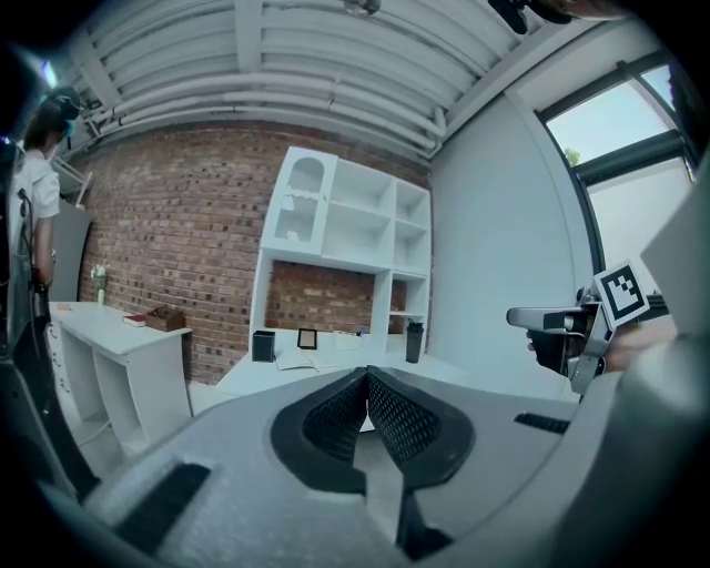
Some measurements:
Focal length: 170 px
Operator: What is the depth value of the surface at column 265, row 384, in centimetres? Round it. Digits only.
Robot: 44
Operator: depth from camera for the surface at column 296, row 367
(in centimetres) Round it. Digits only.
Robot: 61
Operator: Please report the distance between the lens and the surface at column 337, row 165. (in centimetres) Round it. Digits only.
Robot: 92
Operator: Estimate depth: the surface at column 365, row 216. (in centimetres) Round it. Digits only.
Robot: 98
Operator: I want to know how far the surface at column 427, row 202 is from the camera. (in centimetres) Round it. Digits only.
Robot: 109
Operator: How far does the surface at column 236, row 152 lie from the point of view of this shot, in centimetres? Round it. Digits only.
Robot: 95
